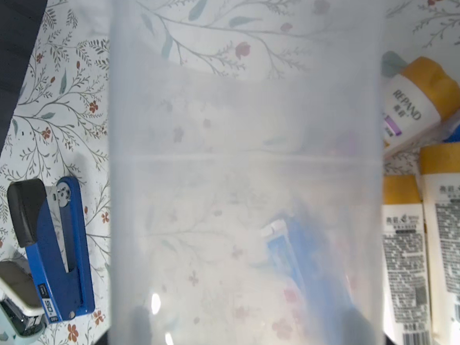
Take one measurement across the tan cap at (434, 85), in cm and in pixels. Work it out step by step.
Actual size ≈ 4.2 cm
Edge pixels: (413, 61), (456, 110)
Apparent size = √((456 − 413)² + (110 − 61)²) = 65 px
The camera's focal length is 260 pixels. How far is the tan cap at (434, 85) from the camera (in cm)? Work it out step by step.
Depth = focal length × actual size ÷ apparent size = 260 × 4.2 ÷ 65 = 16.8 cm
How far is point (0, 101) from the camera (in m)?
0.42
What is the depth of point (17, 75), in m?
0.43
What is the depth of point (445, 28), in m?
0.19
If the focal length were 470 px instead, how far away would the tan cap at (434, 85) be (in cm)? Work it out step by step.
Depth = focal length × actual size ÷ apparent size = 470 × 4.2 ÷ 65 = 30.4 cm
